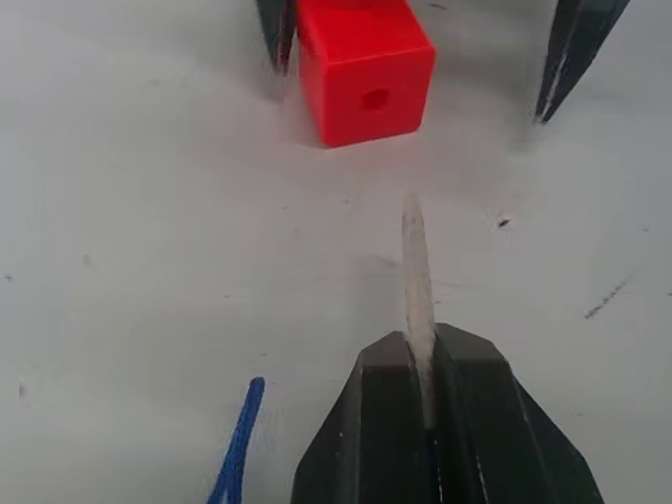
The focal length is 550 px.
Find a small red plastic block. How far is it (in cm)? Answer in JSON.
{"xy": [366, 57], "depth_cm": 12.8}
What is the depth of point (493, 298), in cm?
13.3
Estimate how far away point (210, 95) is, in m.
0.155
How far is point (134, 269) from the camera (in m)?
0.128
